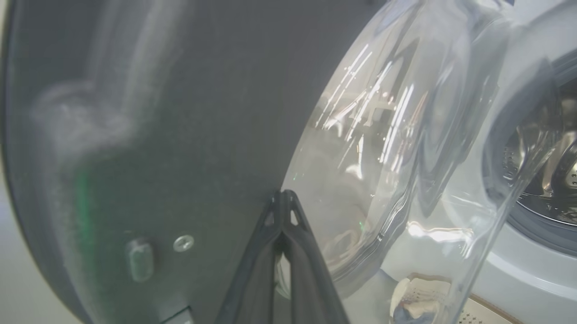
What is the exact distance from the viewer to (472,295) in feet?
1.409

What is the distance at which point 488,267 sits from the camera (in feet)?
1.346

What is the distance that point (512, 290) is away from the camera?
39.3cm

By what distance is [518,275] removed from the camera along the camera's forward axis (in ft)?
1.247

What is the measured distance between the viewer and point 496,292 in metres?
0.410

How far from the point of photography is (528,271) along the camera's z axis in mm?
369

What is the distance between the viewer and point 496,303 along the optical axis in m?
0.410

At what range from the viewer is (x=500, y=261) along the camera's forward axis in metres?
0.393

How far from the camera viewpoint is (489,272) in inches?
16.21
